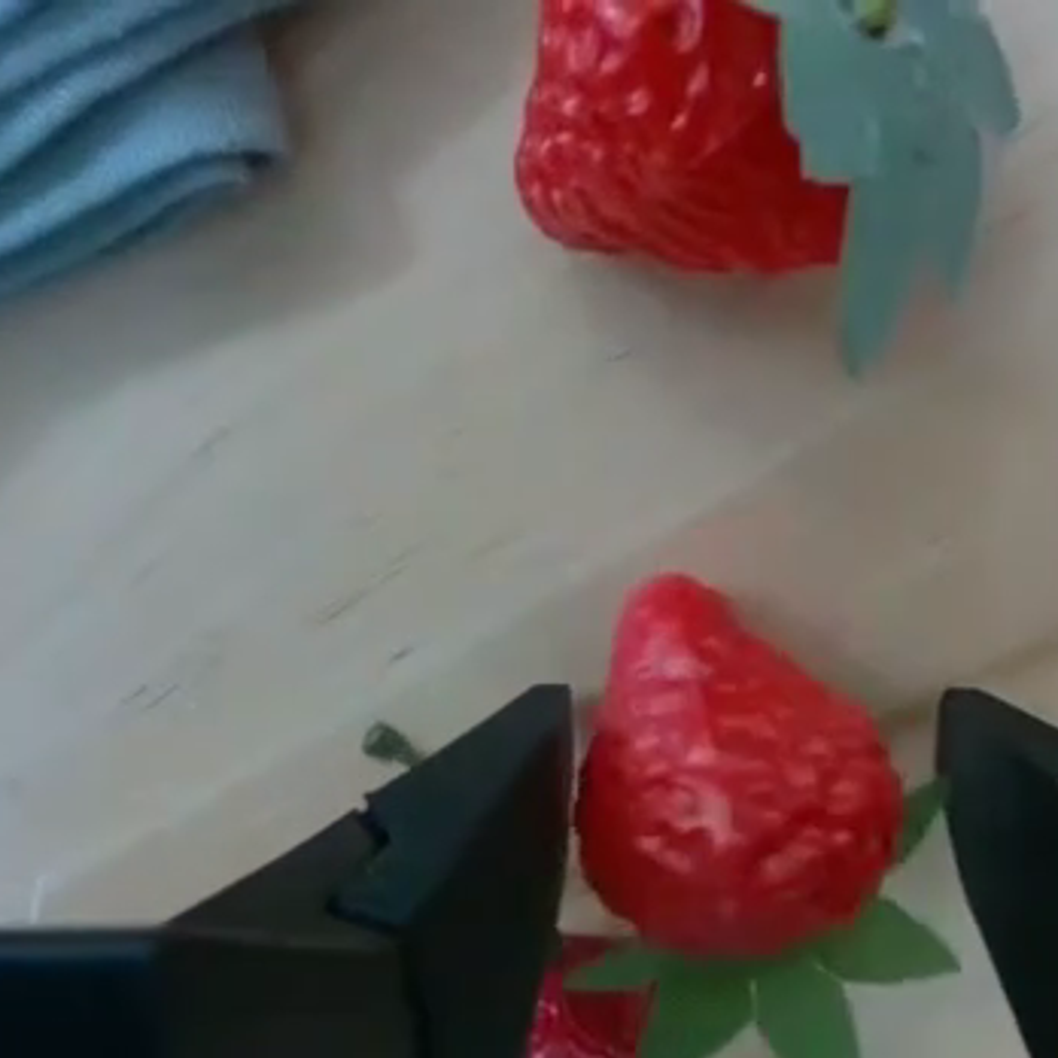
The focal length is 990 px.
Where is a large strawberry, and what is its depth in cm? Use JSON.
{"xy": [725, 117], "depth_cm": 6.9}
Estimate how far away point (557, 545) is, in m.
0.105
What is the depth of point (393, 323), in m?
0.098
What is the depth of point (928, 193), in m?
0.068
